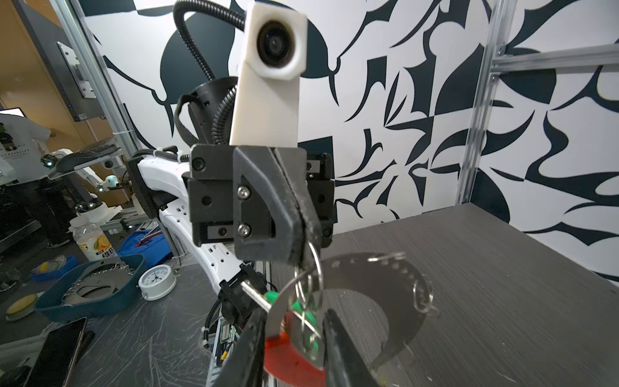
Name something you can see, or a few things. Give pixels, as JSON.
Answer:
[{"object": "red sleeve", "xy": [288, 358]}, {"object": "green-tagged key", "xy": [271, 297]}, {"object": "keyring", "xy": [368, 278]}]

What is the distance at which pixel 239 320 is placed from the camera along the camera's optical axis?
1.298ft

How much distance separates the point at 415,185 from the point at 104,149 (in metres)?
1.02

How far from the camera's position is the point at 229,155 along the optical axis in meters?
0.13

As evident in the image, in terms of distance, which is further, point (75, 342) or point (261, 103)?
point (75, 342)

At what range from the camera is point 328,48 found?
22.18 inches

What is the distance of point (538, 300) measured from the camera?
1.451 ft

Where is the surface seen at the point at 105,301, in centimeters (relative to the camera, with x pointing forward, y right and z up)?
(54.6, -47.6, -25.0)

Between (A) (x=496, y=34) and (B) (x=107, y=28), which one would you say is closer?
(B) (x=107, y=28)

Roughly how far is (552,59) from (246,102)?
746 millimetres

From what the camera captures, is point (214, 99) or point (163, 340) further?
point (163, 340)

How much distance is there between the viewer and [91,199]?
100.5cm

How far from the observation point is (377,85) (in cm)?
61.9

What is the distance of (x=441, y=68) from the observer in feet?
2.05

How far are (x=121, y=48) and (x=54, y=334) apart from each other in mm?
645

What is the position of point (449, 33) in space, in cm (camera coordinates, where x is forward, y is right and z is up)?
(58.9, 42.2, 41.5)

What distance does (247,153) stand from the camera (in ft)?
0.40

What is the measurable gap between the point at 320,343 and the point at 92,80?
2.326 ft
